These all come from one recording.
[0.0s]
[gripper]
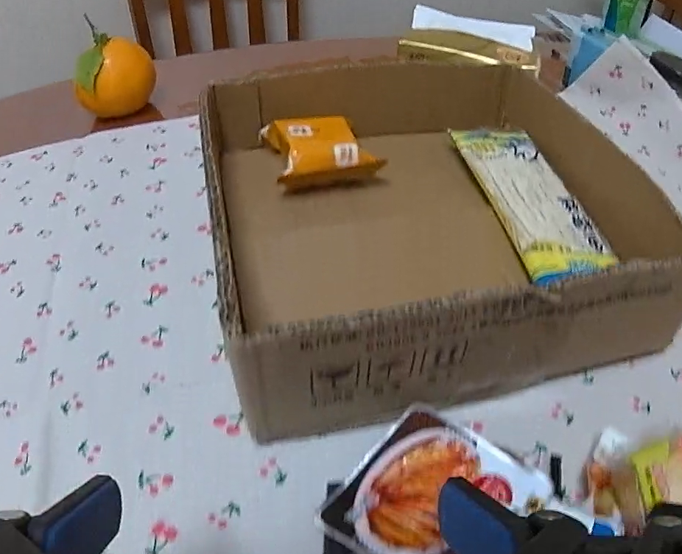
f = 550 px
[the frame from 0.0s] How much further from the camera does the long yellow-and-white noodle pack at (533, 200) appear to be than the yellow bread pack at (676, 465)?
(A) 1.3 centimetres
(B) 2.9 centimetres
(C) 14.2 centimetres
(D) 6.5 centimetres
C
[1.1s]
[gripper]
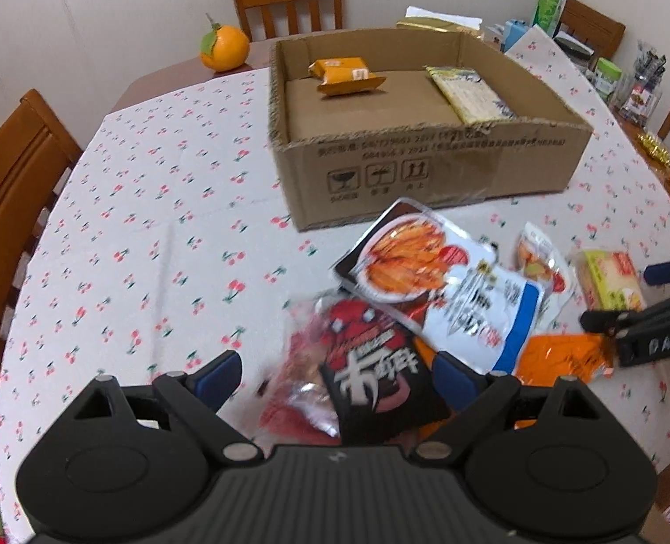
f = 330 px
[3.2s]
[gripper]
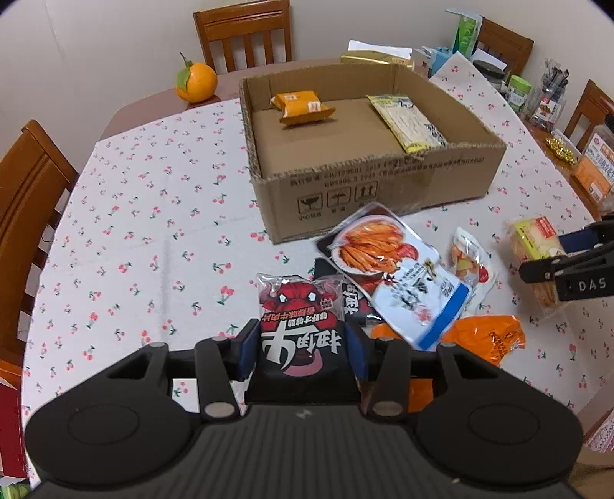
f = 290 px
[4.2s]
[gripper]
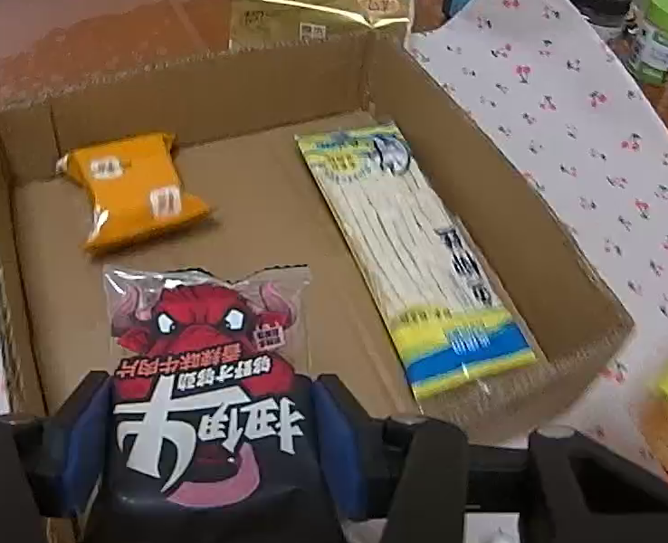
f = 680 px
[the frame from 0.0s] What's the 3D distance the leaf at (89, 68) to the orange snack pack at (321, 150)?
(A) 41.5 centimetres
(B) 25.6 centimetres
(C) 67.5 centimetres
B
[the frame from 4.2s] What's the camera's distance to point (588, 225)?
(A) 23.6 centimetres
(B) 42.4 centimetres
B
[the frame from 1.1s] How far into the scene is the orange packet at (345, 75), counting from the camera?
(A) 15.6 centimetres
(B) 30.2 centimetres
B
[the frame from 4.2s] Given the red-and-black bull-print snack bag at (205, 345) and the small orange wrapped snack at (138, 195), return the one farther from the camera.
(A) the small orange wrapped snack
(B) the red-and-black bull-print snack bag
A
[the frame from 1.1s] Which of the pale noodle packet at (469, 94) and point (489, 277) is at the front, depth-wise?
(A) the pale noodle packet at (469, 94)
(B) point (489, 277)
B
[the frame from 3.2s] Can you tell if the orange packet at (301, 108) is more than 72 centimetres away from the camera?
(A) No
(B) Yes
A
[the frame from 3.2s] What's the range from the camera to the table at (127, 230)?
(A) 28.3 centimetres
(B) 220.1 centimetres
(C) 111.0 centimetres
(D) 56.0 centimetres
A
